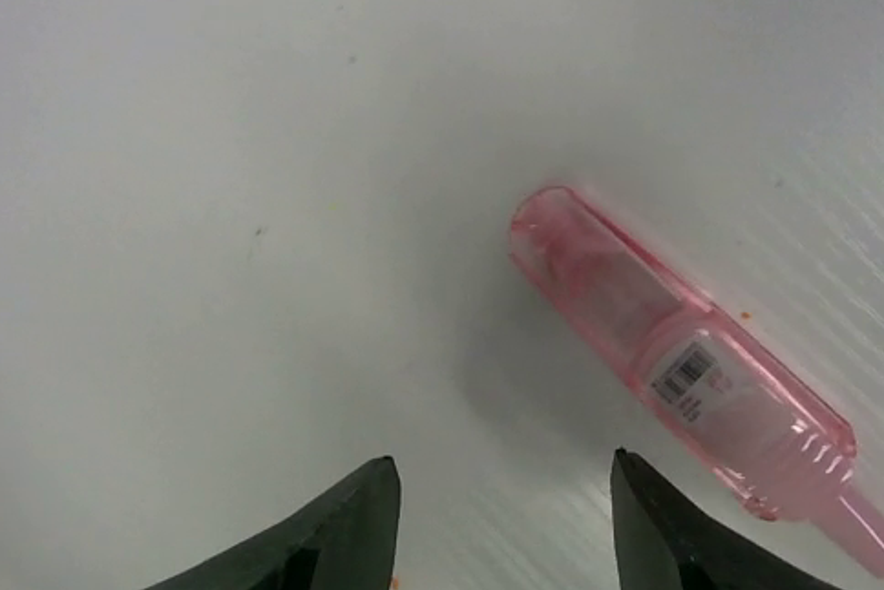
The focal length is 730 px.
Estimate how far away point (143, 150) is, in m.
0.188
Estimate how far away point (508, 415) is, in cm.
17.3
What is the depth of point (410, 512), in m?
0.190
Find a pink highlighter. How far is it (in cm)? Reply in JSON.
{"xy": [758, 426], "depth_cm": 15.1}
